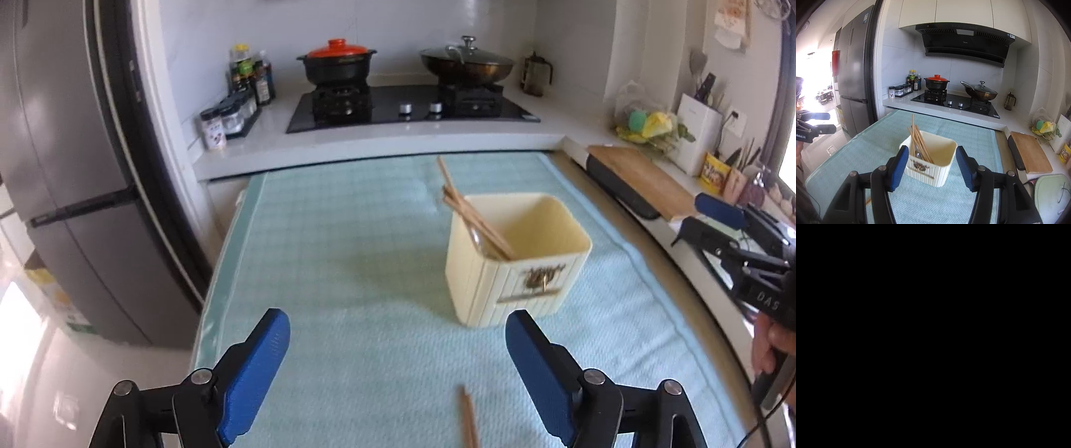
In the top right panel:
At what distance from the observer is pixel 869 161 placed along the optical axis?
36.5 cm

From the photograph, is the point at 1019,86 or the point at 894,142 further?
the point at 1019,86

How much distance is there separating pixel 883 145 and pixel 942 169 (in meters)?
0.334

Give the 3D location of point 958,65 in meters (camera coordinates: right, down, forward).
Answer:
(0.293, -0.605, 1.053)

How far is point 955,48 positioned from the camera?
2.841 ft

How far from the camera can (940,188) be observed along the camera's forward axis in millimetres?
300

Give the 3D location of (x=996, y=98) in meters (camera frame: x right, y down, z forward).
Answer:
(0.742, -0.234, 1.048)

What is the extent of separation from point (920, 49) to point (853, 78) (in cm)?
85.8

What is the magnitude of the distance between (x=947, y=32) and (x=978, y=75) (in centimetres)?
57.2

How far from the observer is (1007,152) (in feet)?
1.472

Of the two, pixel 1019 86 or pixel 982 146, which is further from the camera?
pixel 1019 86

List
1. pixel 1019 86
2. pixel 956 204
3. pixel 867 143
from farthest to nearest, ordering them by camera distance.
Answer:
1. pixel 1019 86
2. pixel 867 143
3. pixel 956 204

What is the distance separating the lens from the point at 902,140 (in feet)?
1.680

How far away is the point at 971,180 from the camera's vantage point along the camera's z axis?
6.7 centimetres

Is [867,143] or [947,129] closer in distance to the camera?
[867,143]

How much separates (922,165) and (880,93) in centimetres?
77.8

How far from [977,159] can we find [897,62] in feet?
3.472

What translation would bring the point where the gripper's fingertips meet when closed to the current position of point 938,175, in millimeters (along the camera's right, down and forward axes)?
(18, 119, 136)

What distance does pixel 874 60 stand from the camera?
652mm

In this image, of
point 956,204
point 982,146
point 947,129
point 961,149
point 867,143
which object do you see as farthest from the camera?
point 947,129

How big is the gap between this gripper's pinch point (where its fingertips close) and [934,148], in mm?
262

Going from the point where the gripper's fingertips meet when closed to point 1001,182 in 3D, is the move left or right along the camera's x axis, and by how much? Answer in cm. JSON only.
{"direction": "right", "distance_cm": 5.5}

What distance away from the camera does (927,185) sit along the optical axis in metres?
0.310

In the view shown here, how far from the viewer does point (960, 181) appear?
1.060 ft

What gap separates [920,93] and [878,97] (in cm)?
45.7

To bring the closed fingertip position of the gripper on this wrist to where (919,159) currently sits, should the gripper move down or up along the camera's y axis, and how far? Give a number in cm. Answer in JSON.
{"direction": "down", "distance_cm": 7.2}

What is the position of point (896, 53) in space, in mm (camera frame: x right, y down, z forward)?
(-346, -642, 853)
